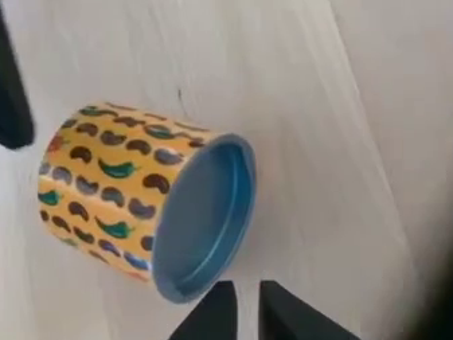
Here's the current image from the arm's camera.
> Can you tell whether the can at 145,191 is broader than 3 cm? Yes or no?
Yes.
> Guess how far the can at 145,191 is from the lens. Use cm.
13.5 cm.
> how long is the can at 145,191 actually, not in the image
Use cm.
7.9 cm.
